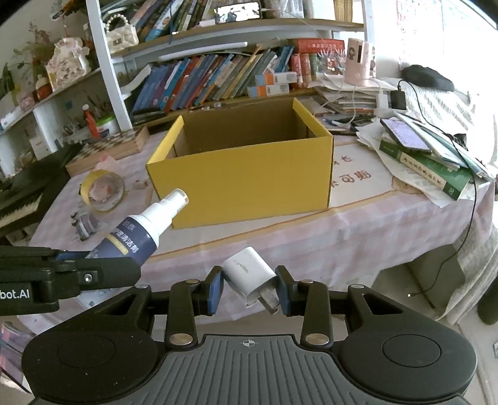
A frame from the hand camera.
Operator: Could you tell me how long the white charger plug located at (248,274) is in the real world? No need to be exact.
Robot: 4 cm
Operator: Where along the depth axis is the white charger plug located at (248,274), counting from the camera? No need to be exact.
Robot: 13 cm
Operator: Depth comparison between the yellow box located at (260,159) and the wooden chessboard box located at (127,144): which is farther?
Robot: the wooden chessboard box
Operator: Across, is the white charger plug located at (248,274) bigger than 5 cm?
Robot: no
